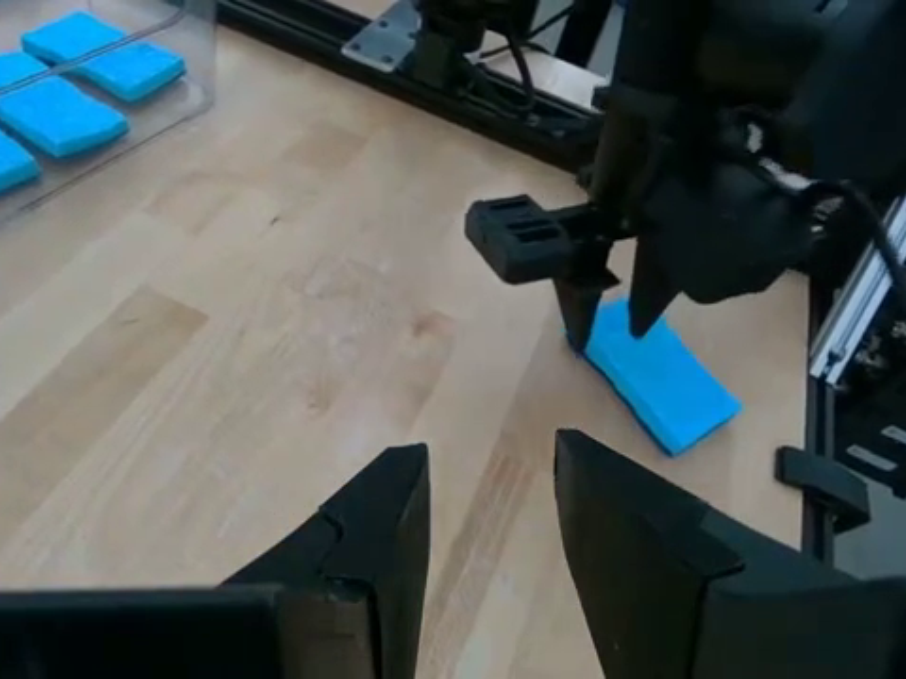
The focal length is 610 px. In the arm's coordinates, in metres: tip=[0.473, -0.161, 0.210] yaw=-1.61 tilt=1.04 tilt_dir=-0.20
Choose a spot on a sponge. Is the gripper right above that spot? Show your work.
Sponge: pixel (665, 383)
Spot straight below the gripper: (336, 674)
Gap right in the picture ≈ 0.187 m
Gap up in the picture ≈ 0.164 m
Picture right, in the arm's axes = (cos(yaw), sin(yaw)) = (cos(-1.61), sin(-1.61)) = (-0.039, -0.999)
Picture up, in the arm's axes = (-sin(yaw), cos(yaw)) = (0.999, -0.039)
Move = gap right × picture right + gap up × picture up = 0.187 × (-0.039, -0.999) + 0.164 × (0.999, -0.039) = (0.157, -0.193) m
Goal = tip + move = (0.473, -0.161) + (0.157, -0.193) = (0.630, -0.354) m
Length of the move = √(0.157² + (-0.193)²) = 0.249 m
Lined up (within 0.02 m)? 0.249 ≥ 0.02, so no
